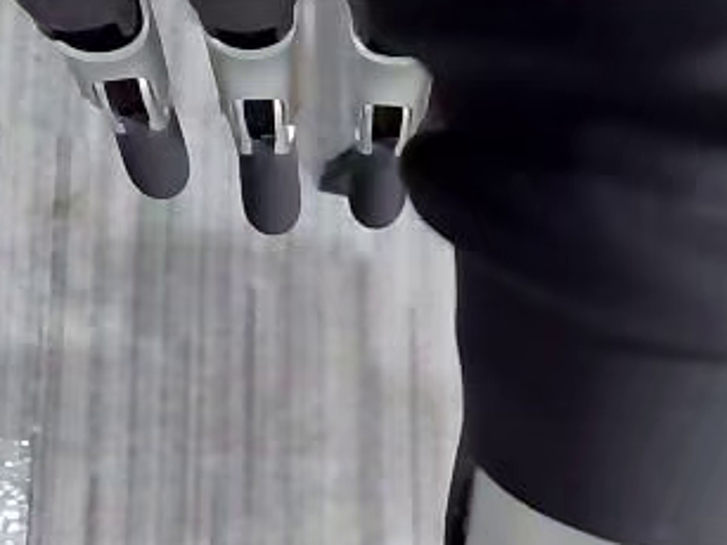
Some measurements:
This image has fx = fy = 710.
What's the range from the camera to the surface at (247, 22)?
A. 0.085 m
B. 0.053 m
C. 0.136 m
C

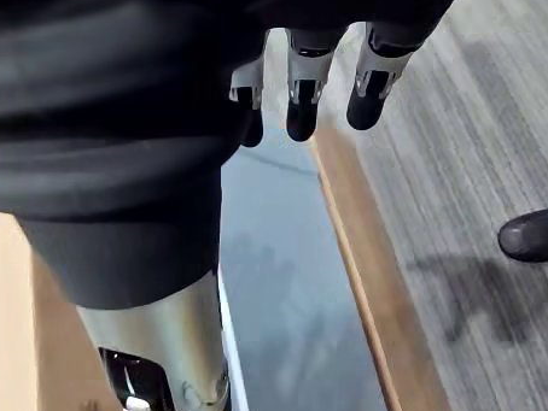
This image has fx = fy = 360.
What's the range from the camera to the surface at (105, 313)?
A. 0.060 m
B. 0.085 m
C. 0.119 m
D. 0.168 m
A

